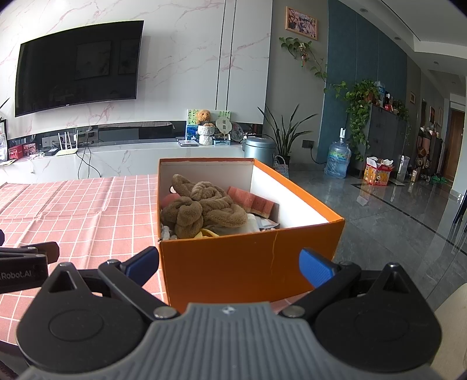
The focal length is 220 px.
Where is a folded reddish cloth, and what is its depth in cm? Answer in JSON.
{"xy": [252, 202], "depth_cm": 37.1}
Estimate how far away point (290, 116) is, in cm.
208.1
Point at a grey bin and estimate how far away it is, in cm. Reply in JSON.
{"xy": [258, 148], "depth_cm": 160.3}
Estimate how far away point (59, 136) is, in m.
1.379
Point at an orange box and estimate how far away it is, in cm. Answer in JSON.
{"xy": [251, 263], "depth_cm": 21.3}
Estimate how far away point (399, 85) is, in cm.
243.1
